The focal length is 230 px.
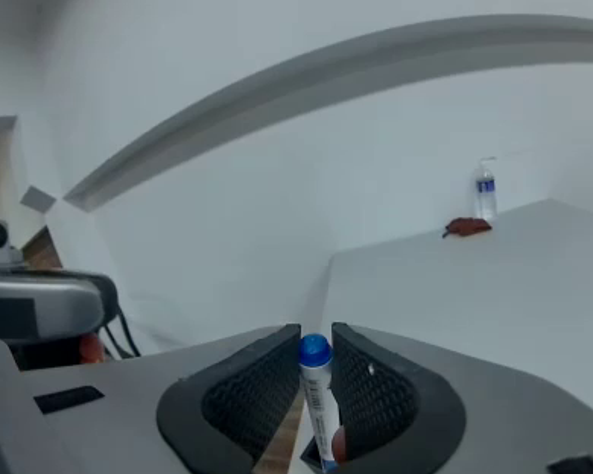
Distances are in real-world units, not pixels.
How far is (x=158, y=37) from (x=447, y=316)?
3.756ft

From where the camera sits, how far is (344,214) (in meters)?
0.784

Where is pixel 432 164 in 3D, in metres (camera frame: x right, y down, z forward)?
(0.449, -0.233, 0.659)

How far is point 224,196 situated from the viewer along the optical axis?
2.794ft

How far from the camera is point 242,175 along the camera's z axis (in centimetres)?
80.6

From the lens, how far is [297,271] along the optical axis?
904 millimetres

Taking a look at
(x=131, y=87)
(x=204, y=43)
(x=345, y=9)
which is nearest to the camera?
(x=345, y=9)

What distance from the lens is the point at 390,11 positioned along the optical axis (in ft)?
1.336

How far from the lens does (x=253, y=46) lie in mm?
516

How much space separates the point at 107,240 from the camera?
109.9cm

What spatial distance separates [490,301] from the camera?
14.53 inches

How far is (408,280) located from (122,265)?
4.580ft

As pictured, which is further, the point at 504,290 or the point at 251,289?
the point at 251,289

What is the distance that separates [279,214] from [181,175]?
1.428ft

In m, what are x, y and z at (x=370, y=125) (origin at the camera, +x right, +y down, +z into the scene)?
(0.235, -0.356, 0.658)

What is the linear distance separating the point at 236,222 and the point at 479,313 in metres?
0.809

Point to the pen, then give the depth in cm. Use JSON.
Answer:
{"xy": [320, 412], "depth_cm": 11.2}

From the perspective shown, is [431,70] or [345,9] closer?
[345,9]
